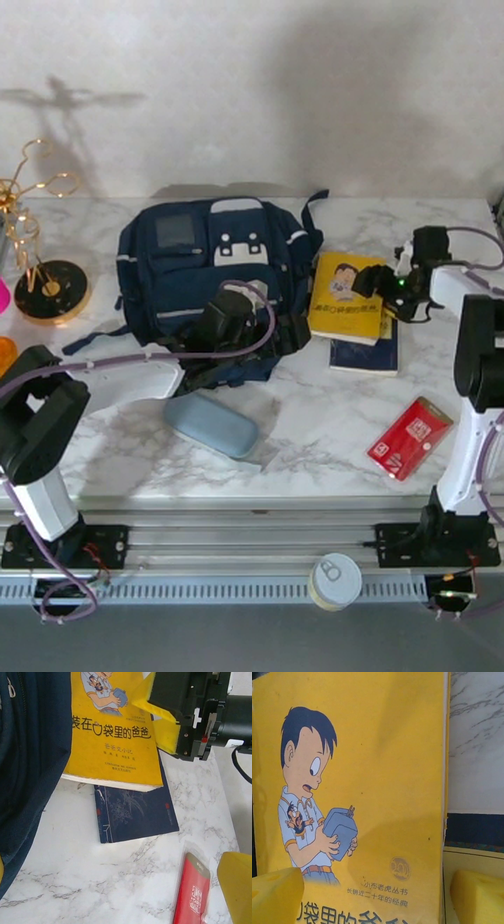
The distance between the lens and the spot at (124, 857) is 0.26 metres.
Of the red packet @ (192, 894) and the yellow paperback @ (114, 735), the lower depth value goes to the yellow paperback.
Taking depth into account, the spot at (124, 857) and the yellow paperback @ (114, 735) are 0.14 metres apart.
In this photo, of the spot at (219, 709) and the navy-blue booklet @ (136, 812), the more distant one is the navy-blue booklet @ (136, 812).
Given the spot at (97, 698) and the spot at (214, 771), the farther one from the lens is the spot at (214, 771).
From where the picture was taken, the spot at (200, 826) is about 0.42 metres away.
